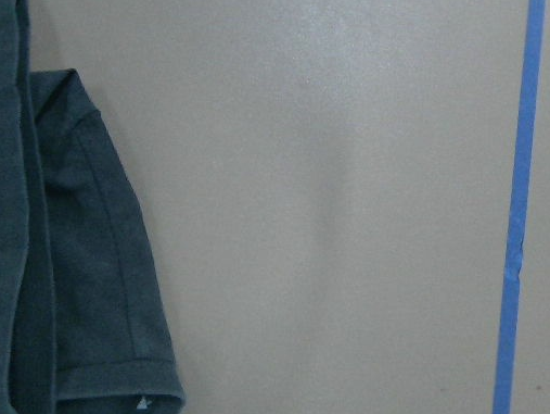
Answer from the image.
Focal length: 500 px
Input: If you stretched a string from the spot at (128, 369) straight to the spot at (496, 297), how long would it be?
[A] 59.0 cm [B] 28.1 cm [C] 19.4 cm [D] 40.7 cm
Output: C
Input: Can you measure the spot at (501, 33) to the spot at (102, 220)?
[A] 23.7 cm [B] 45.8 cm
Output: A
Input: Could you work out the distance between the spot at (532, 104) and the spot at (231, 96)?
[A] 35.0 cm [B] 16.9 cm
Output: B
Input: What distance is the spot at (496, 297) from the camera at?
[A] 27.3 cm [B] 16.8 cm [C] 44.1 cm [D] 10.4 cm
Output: A
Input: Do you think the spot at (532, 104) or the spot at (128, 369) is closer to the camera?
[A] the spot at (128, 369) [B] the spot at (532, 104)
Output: A
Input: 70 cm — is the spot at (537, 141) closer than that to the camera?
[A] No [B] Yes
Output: B
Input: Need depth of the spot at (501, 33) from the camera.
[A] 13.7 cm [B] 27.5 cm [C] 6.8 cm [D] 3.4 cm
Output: B
